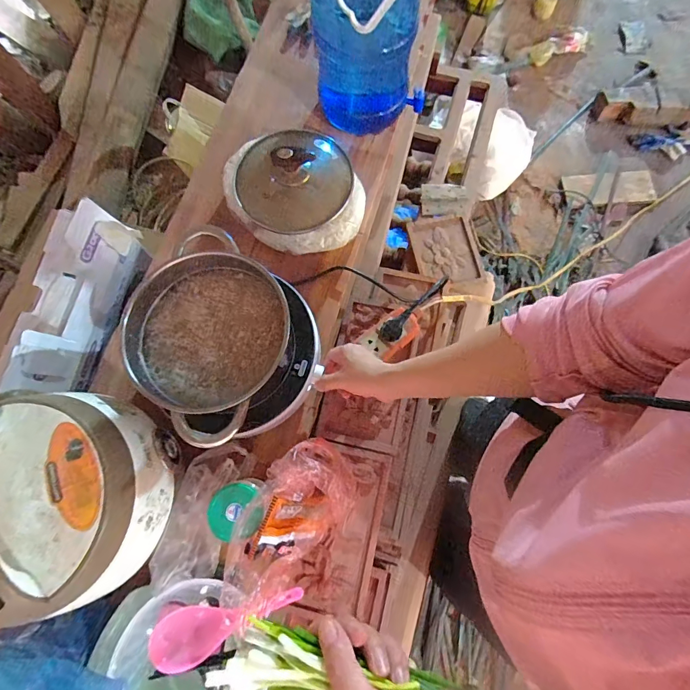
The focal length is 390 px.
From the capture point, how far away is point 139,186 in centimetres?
155.5

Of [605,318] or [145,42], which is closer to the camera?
[605,318]

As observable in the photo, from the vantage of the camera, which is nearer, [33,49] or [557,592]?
[557,592]

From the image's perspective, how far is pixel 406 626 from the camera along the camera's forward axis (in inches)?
46.02

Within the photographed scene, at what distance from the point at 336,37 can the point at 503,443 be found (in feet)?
2.173

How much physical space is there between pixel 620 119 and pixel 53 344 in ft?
6.496

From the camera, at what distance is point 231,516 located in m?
0.511

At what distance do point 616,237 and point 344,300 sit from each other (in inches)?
51.72

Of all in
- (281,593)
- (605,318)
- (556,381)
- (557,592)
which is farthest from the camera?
(281,593)

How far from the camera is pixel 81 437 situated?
1.366ft

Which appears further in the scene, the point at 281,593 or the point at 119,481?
the point at 281,593

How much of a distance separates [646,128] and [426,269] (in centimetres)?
138.3

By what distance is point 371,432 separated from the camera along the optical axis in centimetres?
62.4

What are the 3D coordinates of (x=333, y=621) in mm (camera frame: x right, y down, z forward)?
(-8, 203, 287)

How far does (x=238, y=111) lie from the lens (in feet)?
2.600

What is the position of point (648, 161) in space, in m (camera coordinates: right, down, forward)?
(1.175, -0.711, 1.513)

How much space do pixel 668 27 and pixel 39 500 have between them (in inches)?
101.07

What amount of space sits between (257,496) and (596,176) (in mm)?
1710

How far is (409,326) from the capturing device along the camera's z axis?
63.6 cm

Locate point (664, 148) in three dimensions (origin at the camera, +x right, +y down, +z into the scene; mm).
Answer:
(1237, -762, 1516)

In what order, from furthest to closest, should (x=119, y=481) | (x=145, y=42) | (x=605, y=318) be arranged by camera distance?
(x=145, y=42), (x=119, y=481), (x=605, y=318)

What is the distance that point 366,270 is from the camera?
2.386ft

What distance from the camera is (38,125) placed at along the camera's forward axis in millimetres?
1515
